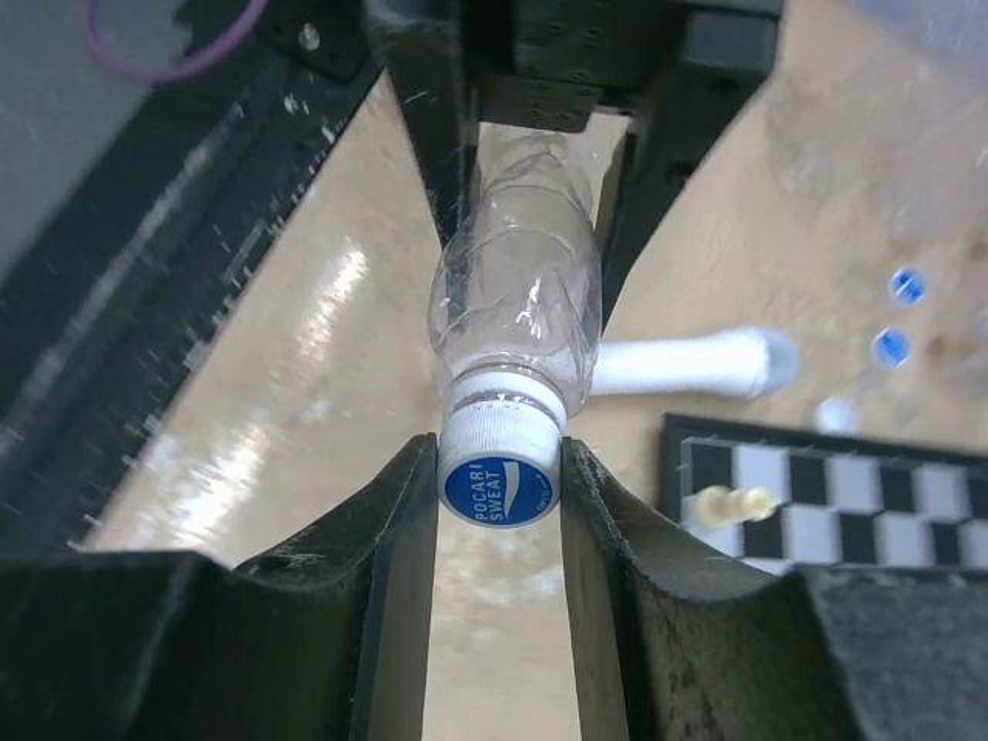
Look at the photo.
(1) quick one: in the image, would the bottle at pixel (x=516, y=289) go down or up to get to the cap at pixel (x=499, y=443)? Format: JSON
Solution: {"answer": "down"}
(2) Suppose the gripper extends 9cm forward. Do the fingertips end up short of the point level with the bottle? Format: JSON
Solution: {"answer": false}
